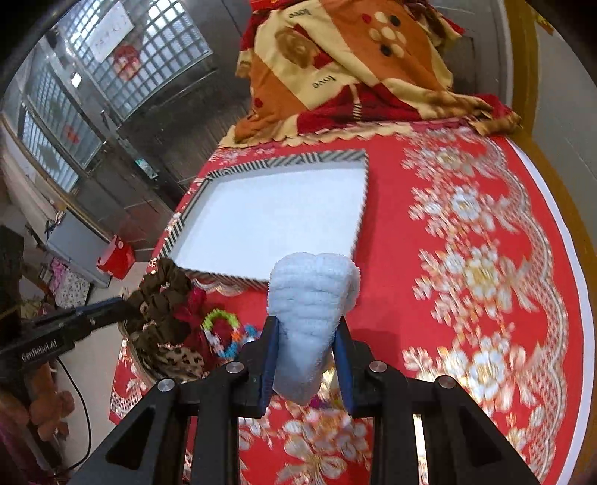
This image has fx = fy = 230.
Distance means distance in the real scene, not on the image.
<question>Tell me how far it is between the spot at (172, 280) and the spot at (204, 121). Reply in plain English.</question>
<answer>Going straight from the spot at (172, 280) to the spot at (204, 121) covers 0.889 m.</answer>
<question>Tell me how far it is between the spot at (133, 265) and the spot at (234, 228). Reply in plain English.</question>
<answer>Going straight from the spot at (133, 265) to the spot at (234, 228) covers 2.363 m.</answer>
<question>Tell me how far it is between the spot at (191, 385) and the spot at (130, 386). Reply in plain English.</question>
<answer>Going straight from the spot at (191, 385) to the spot at (130, 386) covers 0.373 m.</answer>
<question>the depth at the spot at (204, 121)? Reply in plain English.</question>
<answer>The camera sees the spot at (204, 121) at a depth of 0.754 m.</answer>
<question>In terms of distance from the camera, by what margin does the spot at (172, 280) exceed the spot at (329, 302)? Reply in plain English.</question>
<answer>Taking the spot at (329, 302) as the reference, the spot at (172, 280) is farther away by 0.061 m.</answer>
